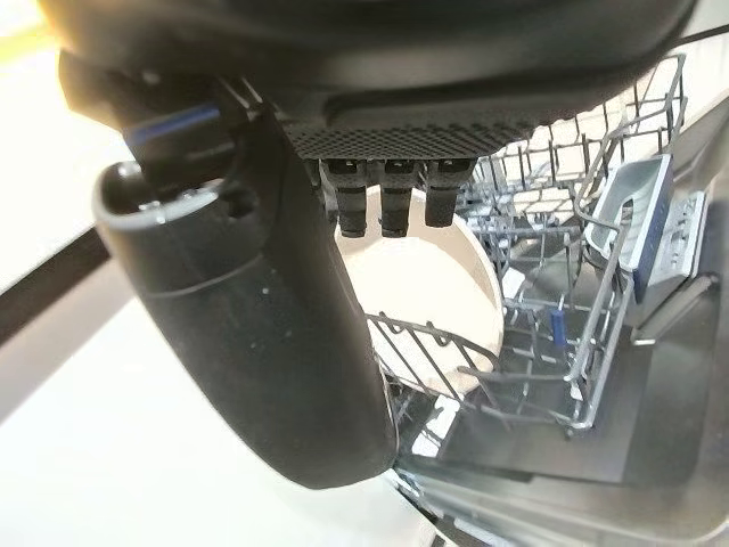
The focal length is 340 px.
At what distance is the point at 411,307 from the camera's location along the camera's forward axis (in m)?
0.339

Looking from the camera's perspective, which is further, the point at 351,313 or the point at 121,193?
the point at 351,313

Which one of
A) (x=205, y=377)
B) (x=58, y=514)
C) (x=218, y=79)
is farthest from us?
(x=58, y=514)

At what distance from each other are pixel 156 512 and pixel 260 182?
384mm

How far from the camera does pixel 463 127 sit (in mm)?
66

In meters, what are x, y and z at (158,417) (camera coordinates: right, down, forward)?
(-0.180, 0.119, 0.308)

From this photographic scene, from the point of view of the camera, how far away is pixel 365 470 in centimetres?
9.4

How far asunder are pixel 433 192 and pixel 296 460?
114 millimetres

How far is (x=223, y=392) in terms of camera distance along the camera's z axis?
0.073 metres

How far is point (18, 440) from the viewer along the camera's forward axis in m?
0.240

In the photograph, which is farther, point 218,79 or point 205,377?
point 205,377

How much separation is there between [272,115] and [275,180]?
1.0 centimetres

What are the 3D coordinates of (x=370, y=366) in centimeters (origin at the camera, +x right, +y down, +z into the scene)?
(0.2, 2.0, 8.5)

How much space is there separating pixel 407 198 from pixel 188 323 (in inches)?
4.73

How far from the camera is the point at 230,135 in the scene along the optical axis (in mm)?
48

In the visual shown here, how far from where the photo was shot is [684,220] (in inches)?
12.70

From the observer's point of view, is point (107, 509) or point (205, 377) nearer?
point (205, 377)

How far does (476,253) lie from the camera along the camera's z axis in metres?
0.283

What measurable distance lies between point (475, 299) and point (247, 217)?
267mm

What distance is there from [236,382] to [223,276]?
0.97 inches

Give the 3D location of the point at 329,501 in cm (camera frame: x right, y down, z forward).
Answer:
(-4.1, 29.2, 46.1)

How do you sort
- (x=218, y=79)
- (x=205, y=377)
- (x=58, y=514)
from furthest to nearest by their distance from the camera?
(x=58, y=514)
(x=205, y=377)
(x=218, y=79)

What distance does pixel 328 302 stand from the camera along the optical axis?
0.070 metres
